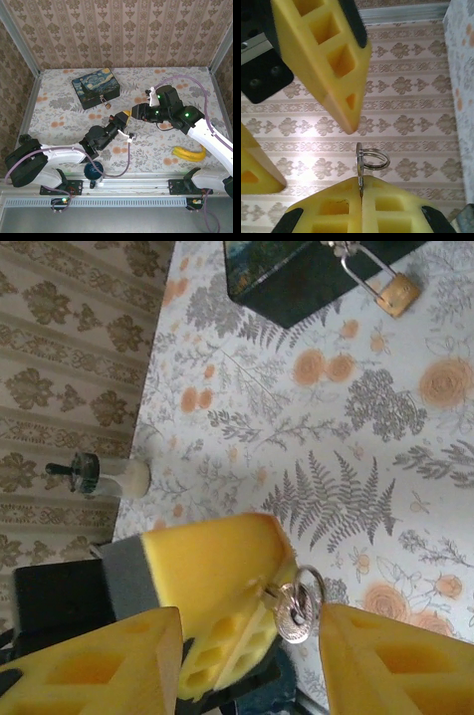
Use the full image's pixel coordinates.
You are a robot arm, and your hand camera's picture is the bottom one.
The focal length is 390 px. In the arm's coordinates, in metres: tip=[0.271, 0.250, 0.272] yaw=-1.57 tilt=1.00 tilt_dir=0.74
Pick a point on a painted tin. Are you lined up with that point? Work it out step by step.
Painted tin: pixel (293, 277)
Going straight down, the gripper lands at: (294, 617)
Offset right in the image: about -0.121 m
Offset up in the image: about 0.281 m
Image right, in the arm's axes = (cos(yaw), sin(yaw)) = (cos(-1.57), sin(-1.57)) = (0.001, -1.000)
Image up, in the arm's axes = (-sin(yaw), cos(yaw)) = (1.000, 0.001)
Move = offset right * image right + offset up * image up = -0.121 * (0.001, -1.000) + 0.281 * (1.000, 0.001) = (0.281, 0.121) m
Goal = tip + move = (0.271, 0.250) + (0.281, 0.121) = (0.552, 0.371) m
Length of the move = sqrt(0.281^2 + 0.121^2) = 0.306 m
Lined up (within 0.02 m)? 0.306 >= 0.02, so no
